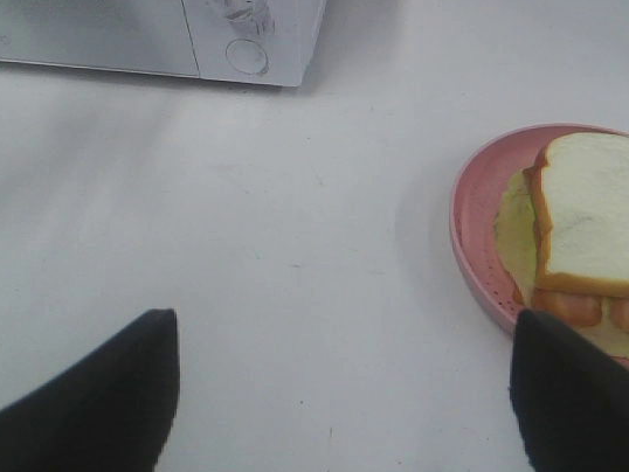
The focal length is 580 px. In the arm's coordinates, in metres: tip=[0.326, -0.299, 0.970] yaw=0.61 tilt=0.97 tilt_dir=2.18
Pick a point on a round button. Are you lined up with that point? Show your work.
Round button: pixel (246, 55)
Spot straight below the gripper: below the image
Offset right in the image ≈ -0.081 m
Offset up in the image ≈ 0.345 m
Image right, in the arm's axes = (cos(yaw), sin(yaw)) = (cos(0.61), sin(0.61)) = (0.820, 0.573)
Image up, in the arm's axes = (-sin(yaw), cos(yaw)) = (-0.573, 0.820)
Move = offset right × image right + offset up × image up = -0.081 × (0.820, 0.573) + 0.345 × (-0.573, 0.820) = (-0.264, 0.236) m
New position = tip + move = (0.326, -0.299) + (-0.264, 0.236) = (0.062, -0.063) m
Distance to move = √((-0.264)² + 0.236²) = 0.354 m
Lined up (within 0.02 m)? 0.354 ≥ 0.02, so no
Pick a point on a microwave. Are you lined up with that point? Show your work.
Microwave: pixel (209, 11)
Spot straight below the gripper: below the image
Offset right in the image ≈ -0.104 m
Offset up in the image ≈ 0.352 m
Image right, in the arm's axes = (cos(yaw), sin(yaw)) = (cos(0.61), sin(0.61)) = (0.820, 0.573)
Image up, in the arm's axes = (-sin(yaw), cos(yaw)) = (-0.573, 0.820)
Move = offset right × image right + offset up × image up = -0.104 × (0.820, 0.573) + 0.352 × (-0.573, 0.820) = (-0.287, 0.229) m
New position = tip + move = (0.326, -0.299) + (-0.287, 0.229) = (0.039, -0.070) m
Distance to move = √((-0.287)² + 0.229²) = 0.367 m
Lined up (within 0.02 m)? 0.367 ≥ 0.02, so no
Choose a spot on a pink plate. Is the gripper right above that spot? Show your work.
Pink plate: pixel (484, 175)
Spot straight below the gripper: below the image
Offset right in the image ≈ 0.112 m
Offset up in the image ≈ 0.230 m
Image right, in the arm's axes = (cos(yaw), sin(yaw)) = (cos(0.61), sin(0.61)) = (0.820, 0.573)
Image up, in the arm's axes = (-sin(yaw), cos(yaw)) = (-0.573, 0.820)
Move = offset right × image right + offset up × image up = 0.112 × (0.820, 0.573) + 0.230 × (-0.573, 0.820) = (-0.040, 0.253) m
New position = tip + move = (0.326, -0.299) + (-0.040, 0.253) = (0.286, -0.046) m
Distance to move = √((-0.040)² + 0.253²) = 0.256 m
Lined up (within 0.02 m)? 0.256 ≥ 0.02, so no
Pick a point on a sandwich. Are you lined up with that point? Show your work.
Sandwich: pixel (603, 248)
Spot straight below the gripper: below the image
Offset right in the image ≈ 0.167 m
Offset up in the image ≈ 0.142 m
Image right, in the arm's axes = (cos(yaw), sin(yaw)) = (cos(0.61), sin(0.61)) = (0.820, 0.573)
Image up, in the arm's axes = (-sin(yaw), cos(yaw)) = (-0.573, 0.820)
Move = offset right × image right + offset up × image up = 0.167 × (0.820, 0.573) + 0.142 × (-0.573, 0.820) = (0.056, 0.212) m
New position = tip + move = (0.326, -0.299) + (0.056, 0.212) = (0.382, -0.087) m
Distance to move = √(0.056² + 0.212²) = 0.219 m
Lined up (within 0.02 m)? 0.219 ≥ 0.02, so no
